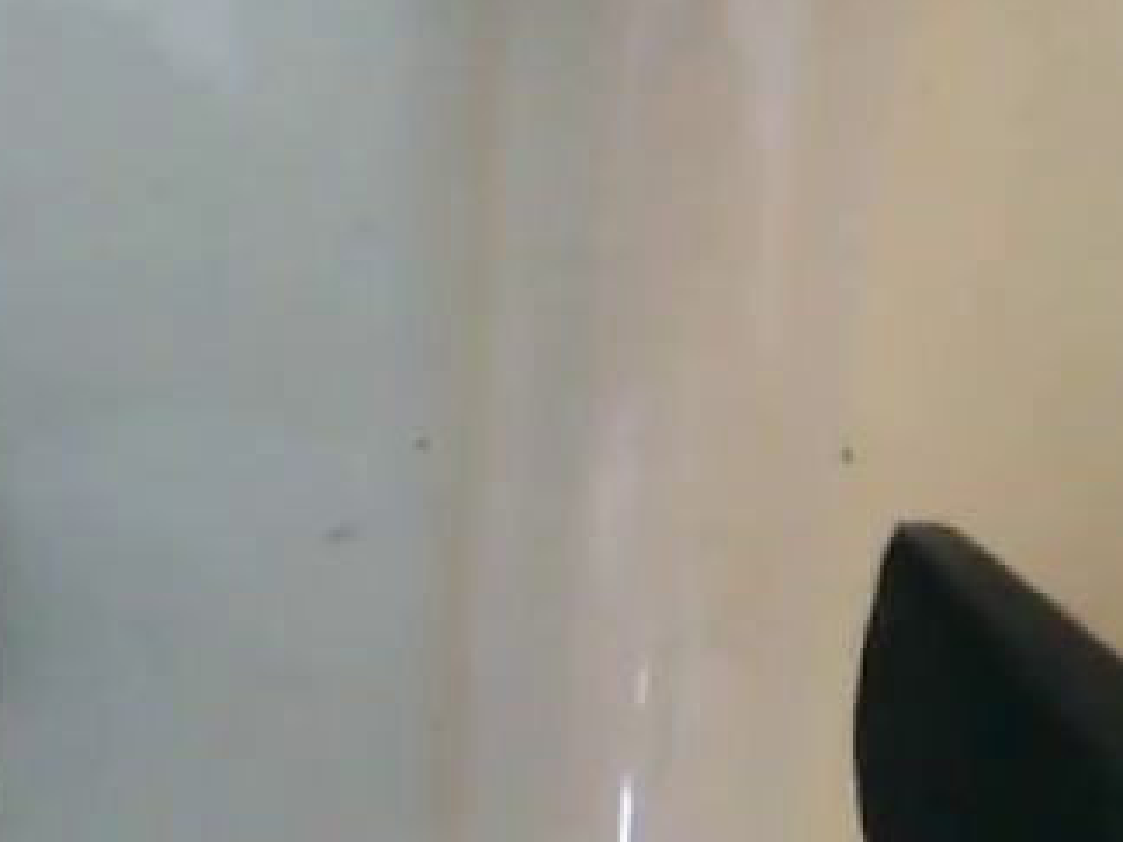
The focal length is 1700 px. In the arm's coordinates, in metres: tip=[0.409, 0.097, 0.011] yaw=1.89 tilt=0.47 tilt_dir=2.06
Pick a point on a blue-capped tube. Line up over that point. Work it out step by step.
Blue-capped tube: pixel (632, 403)
Spot straight below the gripper: (347, 543)
Error right in the image ≈ 0.024 m
Error up in the image ≈ 0.009 m
Image right, in the arm's axes = (cos(yaw), sin(yaw)) = (cos(1.89), sin(1.89)) = (-0.314, 0.949)
Image up, in the arm's axes = (-sin(yaw), cos(yaw)) = (-0.949, -0.314)
Move = error right · image right + error up · image up = 0.024 · (-0.314, 0.949) + 0.009 · (-0.949, -0.314) = (-0.016, 0.020) m
New position = tip + move = (0.409, 0.097) + (-0.016, 0.020) = (0.393, 0.117) m
Distance to move = √((-0.016)² + 0.020²) = 0.026 m
Lined up already (within 0.02 m)? 0.026 ≥ 0.02, so no
